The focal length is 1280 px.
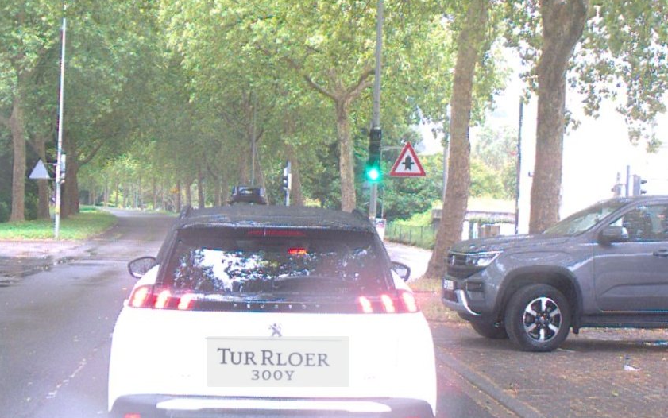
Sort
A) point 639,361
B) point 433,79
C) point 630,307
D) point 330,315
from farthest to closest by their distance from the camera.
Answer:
point 433,79
point 630,307
point 639,361
point 330,315

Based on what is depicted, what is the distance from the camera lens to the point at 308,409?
620 cm

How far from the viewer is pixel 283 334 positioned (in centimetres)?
630

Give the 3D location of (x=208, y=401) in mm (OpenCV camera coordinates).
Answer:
(-630, 920, 6424)

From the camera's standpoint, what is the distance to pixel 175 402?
636 cm

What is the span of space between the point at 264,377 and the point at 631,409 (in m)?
4.99

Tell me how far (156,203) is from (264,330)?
797mm

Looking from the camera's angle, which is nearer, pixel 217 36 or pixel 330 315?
pixel 330 315

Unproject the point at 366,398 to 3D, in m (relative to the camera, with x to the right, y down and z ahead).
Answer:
(0.16, 0.90, 6.36)

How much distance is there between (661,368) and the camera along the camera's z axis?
44.3ft

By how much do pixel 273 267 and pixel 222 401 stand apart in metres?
0.68

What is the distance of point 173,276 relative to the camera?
6.37 meters

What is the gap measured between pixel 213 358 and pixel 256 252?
538mm

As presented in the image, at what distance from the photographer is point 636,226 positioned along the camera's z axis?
663 inches

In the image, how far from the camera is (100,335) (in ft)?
20.6

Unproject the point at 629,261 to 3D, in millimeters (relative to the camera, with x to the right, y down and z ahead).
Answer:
(3483, 595, 15213)

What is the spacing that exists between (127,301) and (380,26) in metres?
28.9

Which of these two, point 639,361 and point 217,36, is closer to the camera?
point 639,361

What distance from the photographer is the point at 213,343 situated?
20.7ft

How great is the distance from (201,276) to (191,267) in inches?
3.9

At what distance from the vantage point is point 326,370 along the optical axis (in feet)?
20.6

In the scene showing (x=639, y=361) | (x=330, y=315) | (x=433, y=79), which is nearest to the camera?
(x=330, y=315)
